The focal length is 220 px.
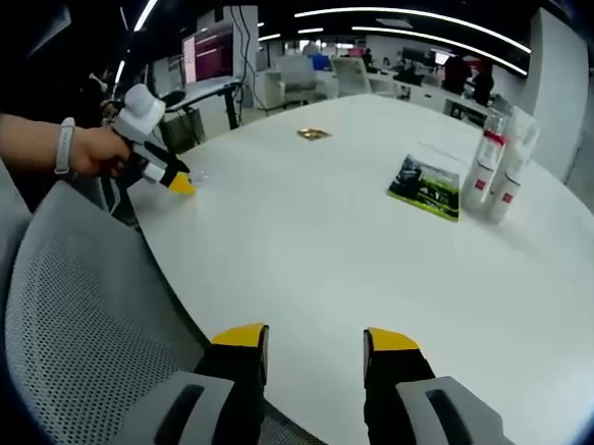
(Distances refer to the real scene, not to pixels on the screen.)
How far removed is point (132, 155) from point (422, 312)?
1.329ft

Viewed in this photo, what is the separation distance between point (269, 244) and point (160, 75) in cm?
514.1

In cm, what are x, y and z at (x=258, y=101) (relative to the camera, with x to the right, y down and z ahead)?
(-69.3, -211.1, 329.2)

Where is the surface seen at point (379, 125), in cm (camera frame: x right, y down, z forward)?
(23.0, -27.7, 53.7)

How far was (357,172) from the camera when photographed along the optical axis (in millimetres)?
342

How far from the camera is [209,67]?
0.576 m

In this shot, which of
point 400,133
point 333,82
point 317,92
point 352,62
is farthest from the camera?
point 317,92

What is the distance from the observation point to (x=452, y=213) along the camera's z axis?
0.253 m

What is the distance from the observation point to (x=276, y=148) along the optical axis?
429 mm

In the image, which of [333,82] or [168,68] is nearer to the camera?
[333,82]

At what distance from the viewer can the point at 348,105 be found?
2.386 ft

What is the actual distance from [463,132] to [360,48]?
17.566ft

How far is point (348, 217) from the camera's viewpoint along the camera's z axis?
26.3 cm

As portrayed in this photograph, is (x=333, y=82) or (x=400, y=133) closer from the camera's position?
(x=400, y=133)

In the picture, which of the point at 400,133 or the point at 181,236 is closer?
the point at 181,236

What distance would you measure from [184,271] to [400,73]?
2.817 meters

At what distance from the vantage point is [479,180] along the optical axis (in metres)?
0.224

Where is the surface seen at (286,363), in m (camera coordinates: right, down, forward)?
(-0.009, 0.111, 0.144)

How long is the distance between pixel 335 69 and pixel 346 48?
12.572ft

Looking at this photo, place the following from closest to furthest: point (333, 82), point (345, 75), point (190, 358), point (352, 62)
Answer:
point (190, 358) < point (352, 62) < point (345, 75) < point (333, 82)

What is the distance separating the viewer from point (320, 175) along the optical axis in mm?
338

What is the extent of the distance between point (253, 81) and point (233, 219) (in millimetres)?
3822

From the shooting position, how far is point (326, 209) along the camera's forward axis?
0.906ft
